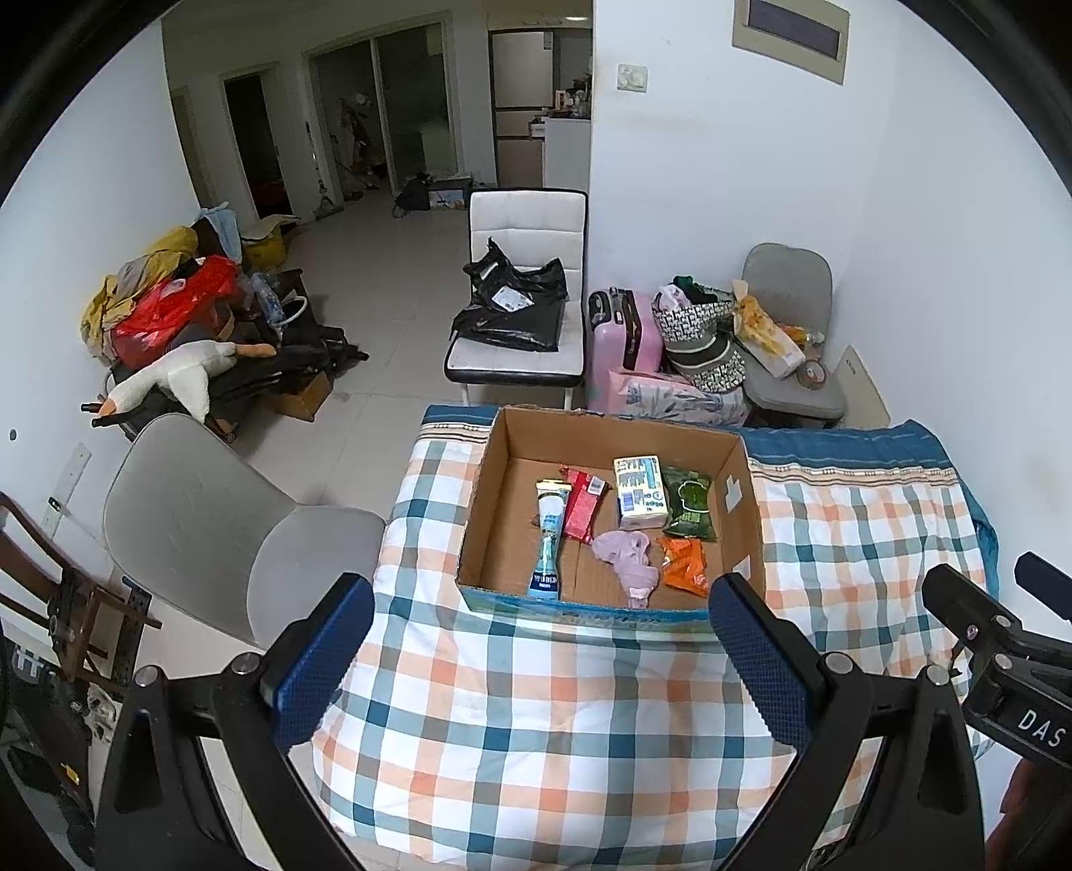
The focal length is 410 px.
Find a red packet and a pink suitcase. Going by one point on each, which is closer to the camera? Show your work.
Red packet: at (586, 488), depth ≈ 54.9 cm
Pink suitcase: at (627, 340), depth ≈ 122.5 cm
Comparison: 54.9 < 122.5
Answer: red packet
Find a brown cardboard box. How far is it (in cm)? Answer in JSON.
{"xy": [303, 403], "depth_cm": 159.9}
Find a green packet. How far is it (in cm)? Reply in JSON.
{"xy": [687, 488], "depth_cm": 52.7}
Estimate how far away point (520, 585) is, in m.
0.49
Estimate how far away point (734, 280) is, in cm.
125.5
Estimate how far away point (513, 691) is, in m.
0.40
